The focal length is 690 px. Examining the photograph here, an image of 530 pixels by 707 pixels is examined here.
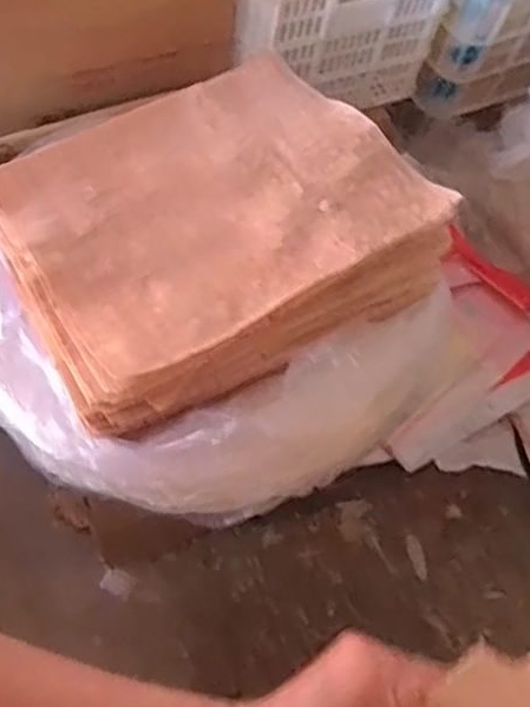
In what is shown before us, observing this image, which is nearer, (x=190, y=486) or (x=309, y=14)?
(x=190, y=486)

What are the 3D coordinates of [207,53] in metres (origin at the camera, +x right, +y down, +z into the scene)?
(-0.091, -0.473, 1.036)

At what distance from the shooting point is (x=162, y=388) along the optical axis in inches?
23.45

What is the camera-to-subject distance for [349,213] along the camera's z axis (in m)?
0.69

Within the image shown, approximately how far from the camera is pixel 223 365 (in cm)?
63.7

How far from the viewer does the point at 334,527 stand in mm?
1467

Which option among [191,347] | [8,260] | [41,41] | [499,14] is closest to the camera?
[191,347]

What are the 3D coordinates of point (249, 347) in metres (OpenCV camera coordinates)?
(-0.015, -0.007, 0.640)

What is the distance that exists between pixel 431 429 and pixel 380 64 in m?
0.68

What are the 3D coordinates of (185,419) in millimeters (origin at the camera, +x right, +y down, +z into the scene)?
(-77, 61, 673)

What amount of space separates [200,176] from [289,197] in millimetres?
102

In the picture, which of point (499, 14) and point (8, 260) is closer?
point (8, 260)

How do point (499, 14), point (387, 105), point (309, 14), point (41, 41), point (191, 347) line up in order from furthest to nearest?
point (387, 105)
point (499, 14)
point (309, 14)
point (41, 41)
point (191, 347)

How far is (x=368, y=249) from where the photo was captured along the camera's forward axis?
0.66 metres

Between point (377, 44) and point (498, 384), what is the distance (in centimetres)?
64.8

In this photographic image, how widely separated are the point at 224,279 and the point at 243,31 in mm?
620

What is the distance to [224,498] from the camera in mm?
697

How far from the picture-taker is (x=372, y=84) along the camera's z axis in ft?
4.34

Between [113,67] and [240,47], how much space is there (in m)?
0.22

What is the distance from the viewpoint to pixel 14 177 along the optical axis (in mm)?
697

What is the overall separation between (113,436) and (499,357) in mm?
862

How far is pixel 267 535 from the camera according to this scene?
1447 mm

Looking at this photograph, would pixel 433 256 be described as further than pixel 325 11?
No
